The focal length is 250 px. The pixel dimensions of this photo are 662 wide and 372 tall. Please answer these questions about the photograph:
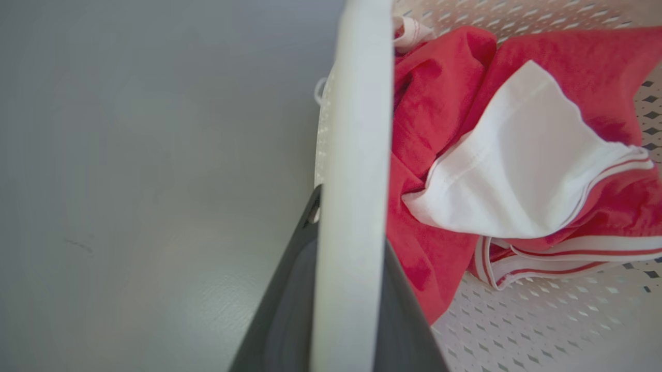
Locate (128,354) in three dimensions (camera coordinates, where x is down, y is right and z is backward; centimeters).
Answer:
(11.4, -12.8, -15.1)

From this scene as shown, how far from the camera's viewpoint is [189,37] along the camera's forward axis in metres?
0.144

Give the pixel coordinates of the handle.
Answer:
[351,155]

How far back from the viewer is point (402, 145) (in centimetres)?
12.3

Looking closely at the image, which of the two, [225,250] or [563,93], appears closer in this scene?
[563,93]

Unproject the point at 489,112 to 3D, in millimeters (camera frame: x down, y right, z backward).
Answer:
(-31, 76, -117)

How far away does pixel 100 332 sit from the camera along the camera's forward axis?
0.474 ft

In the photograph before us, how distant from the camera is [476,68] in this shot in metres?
0.122

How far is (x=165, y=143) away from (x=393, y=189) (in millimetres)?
133

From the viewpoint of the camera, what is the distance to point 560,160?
0.392ft

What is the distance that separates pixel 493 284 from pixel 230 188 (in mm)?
198

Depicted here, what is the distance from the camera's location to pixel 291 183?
0.172m

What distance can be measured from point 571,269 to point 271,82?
245 mm

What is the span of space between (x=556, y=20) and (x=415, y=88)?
0.274ft

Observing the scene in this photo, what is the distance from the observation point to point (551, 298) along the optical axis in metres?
0.174

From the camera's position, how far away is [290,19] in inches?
6.32

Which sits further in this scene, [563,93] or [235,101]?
[235,101]
